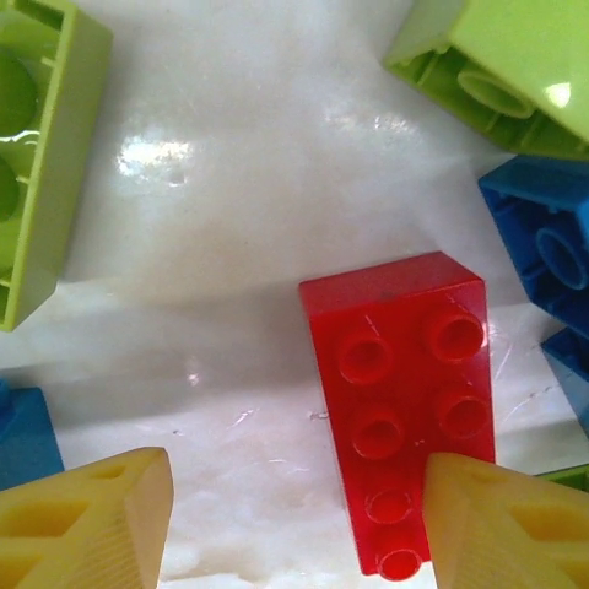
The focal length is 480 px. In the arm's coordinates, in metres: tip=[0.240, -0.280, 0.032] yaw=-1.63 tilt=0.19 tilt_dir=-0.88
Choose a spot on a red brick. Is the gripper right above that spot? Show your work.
Red brick: at (408, 405)
Spot straight below the gripper: (286, 421)
Gap right in the picture ≈ 0.019 m
Gap up in the picture ≈ 0.016 m
Picture right, in the arm's axes = (cos(yaw), sin(yaw)) = (cos(-1.63), sin(-1.63)) = (-0.059, -0.998)
Picture up, in the arm's axes = (-sin(yaw), cos(yaw)) = (0.998, -0.059)
Move = gap right × picture right + gap up × picture up = 0.019 × (-0.059, -0.998) + 0.016 × (0.998, -0.059) = (0.015, -0.020) m
Target = tip + move = (0.240, -0.280) + (0.015, -0.020) = (0.255, -0.300) m
Length of the move = √(0.015² + (-0.020)²) = 0.025 m
Lined up (within 0.02 m)? 0.025 ≥ 0.02, so no
